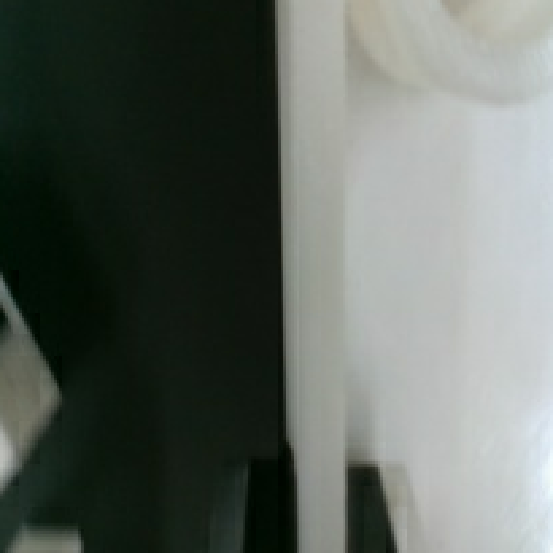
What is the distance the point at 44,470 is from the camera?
15.7cm

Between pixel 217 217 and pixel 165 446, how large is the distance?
0.052 m

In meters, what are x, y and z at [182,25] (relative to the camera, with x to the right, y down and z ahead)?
(-0.031, -0.047, 0.141)

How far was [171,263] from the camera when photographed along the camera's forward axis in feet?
0.493

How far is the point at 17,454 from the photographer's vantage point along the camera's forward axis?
0.123 m

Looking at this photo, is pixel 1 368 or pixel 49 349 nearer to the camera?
pixel 1 368

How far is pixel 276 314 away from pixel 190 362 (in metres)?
0.033

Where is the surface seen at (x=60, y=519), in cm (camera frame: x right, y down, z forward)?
(-8.0, 5.0, 16.0)

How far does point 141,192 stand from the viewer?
0.147 meters

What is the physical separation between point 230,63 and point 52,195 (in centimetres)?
6.5

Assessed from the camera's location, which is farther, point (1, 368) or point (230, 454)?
point (230, 454)

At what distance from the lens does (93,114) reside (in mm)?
142

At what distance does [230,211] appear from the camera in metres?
0.150

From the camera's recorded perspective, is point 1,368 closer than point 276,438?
Yes

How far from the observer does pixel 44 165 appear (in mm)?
143

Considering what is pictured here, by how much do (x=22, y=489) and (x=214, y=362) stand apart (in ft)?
0.243

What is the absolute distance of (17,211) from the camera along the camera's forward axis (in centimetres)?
14.4

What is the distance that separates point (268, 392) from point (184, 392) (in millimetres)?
31

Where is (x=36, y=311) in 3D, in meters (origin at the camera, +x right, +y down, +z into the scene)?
(-0.083, 0.007, 0.149)

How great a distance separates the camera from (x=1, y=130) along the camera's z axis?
14.1 cm

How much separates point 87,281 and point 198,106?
0.169 ft
